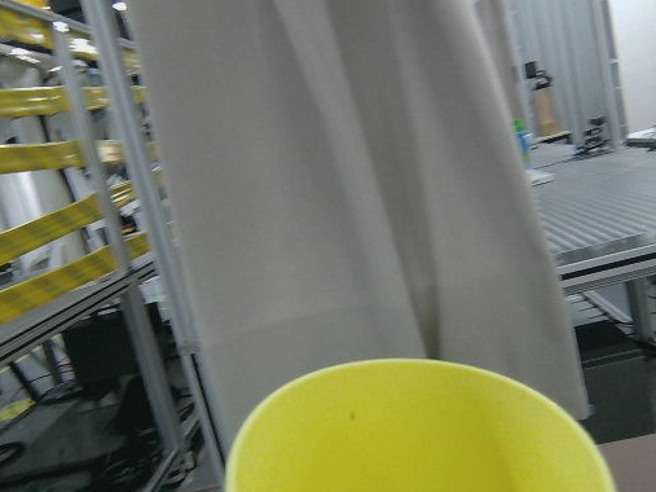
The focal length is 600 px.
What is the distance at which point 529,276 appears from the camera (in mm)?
919

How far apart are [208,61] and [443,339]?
58.2cm

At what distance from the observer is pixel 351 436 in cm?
15.6

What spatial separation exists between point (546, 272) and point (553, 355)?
0.444ft

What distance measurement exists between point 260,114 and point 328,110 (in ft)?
0.457

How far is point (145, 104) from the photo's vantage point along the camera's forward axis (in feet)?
3.270

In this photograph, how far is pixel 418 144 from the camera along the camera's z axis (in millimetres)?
929

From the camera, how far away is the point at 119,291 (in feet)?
6.971

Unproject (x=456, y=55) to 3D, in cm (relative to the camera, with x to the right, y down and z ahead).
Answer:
(18.7, -27.8, 86.6)

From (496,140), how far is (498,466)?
2.605 feet

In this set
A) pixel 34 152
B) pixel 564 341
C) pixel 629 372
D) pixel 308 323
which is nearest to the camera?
pixel 564 341

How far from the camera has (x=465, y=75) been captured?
87.1 cm

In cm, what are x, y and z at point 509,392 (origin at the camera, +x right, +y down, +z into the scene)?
(4.3, 3.5, 14.1)

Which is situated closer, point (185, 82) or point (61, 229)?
point (185, 82)

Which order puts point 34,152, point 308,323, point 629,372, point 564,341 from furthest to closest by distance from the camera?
point 34,152, point 629,372, point 308,323, point 564,341

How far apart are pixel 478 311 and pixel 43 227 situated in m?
1.453

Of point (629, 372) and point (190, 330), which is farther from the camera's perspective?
point (629, 372)

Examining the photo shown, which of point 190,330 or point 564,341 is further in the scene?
point 190,330

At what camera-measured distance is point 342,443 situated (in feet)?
0.510

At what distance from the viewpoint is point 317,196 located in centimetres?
95.7

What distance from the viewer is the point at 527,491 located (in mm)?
138

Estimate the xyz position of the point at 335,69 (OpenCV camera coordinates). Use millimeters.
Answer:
(12, -258, 877)

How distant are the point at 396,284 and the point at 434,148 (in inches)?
8.61
